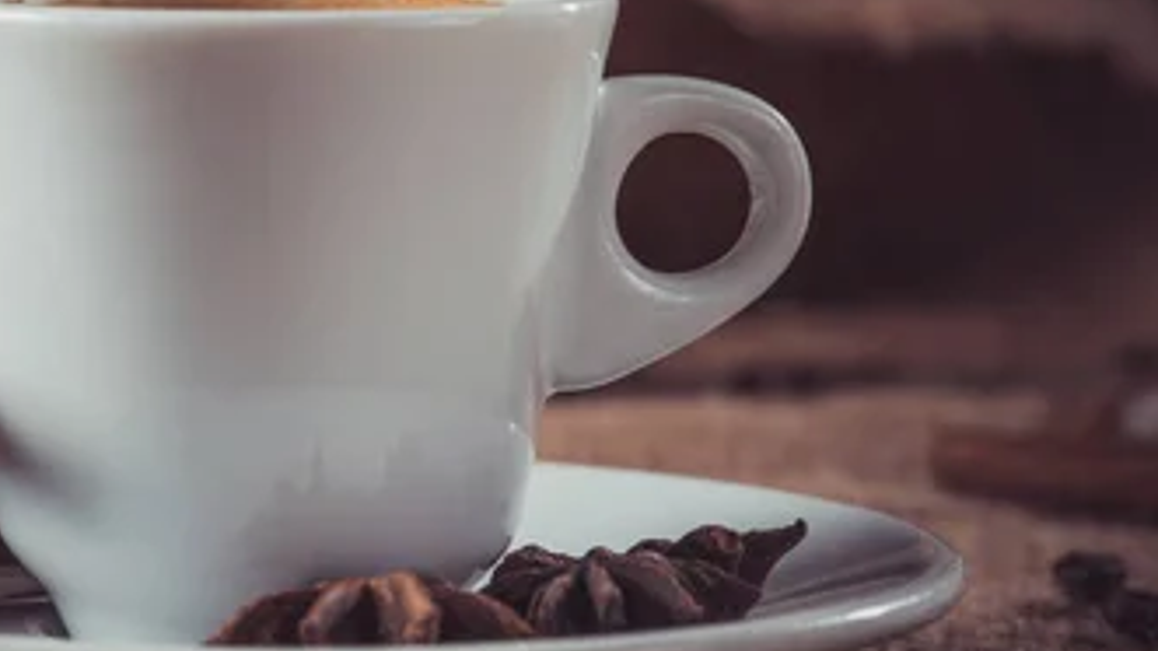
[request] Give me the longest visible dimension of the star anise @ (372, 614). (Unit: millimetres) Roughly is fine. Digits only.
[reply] 27
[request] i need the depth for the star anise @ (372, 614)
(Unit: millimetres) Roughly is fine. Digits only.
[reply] 381
